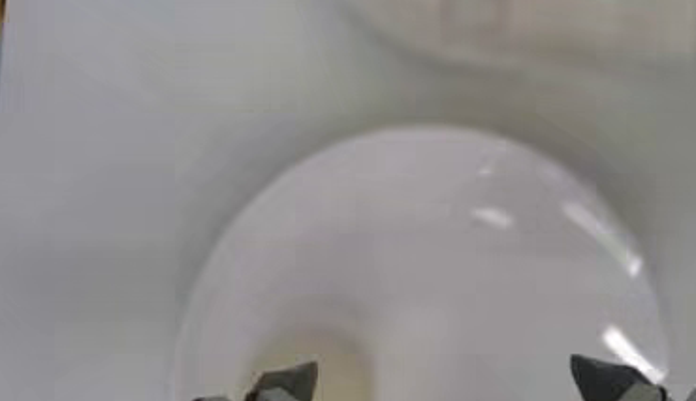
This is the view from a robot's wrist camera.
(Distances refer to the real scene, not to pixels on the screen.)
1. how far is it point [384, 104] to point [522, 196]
From point [384, 104] to point [522, 196] it is 10.7 centimeters.
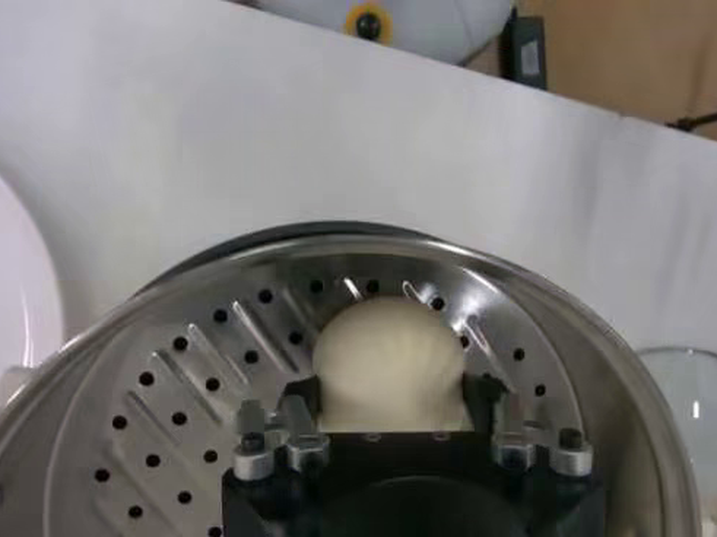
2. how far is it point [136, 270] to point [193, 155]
From point [136, 270] to point [193, 155] it is 9.5 centimeters.
